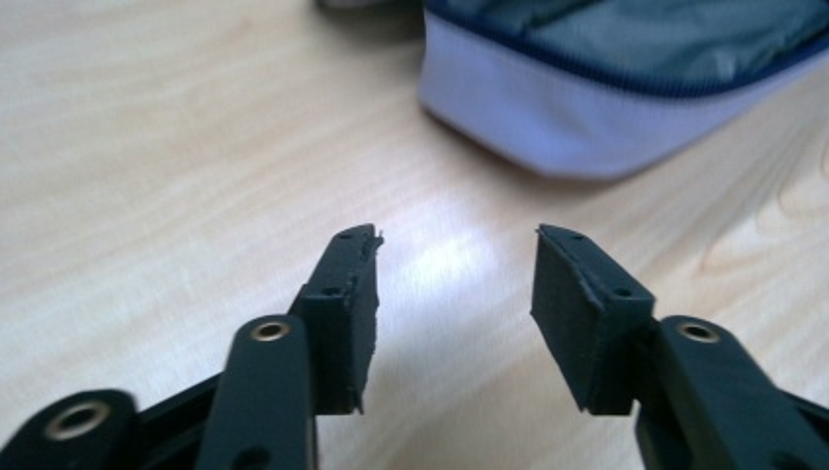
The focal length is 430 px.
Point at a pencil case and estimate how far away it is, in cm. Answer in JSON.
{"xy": [585, 83], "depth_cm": 11.7}
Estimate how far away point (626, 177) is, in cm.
16.1
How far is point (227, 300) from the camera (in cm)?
13.1
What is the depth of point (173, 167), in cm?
16.2
